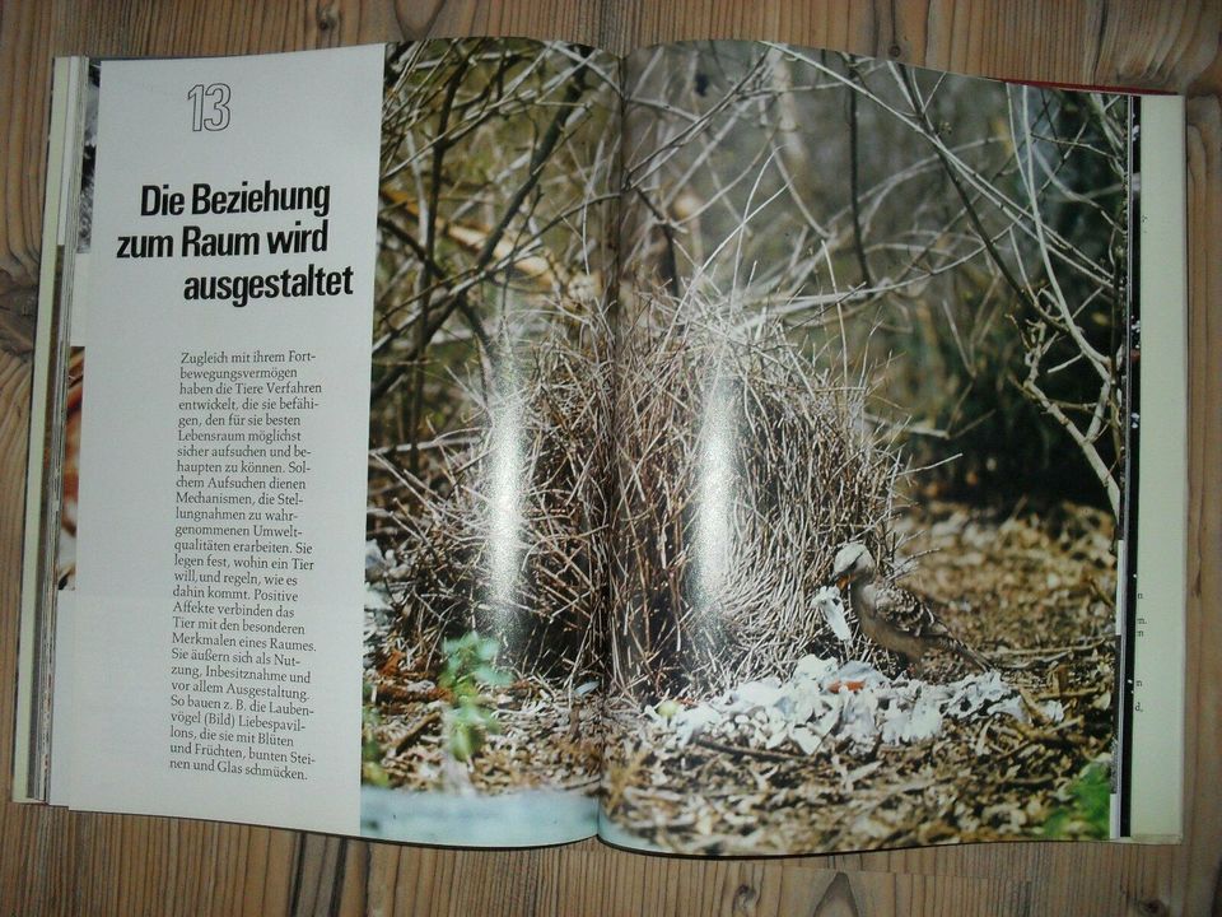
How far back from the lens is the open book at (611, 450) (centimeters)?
42
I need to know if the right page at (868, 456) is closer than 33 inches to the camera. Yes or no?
yes
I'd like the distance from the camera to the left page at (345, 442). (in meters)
0.42
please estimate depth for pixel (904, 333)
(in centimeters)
42
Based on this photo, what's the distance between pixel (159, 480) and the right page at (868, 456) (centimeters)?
26
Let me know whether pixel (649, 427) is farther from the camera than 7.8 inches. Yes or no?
yes
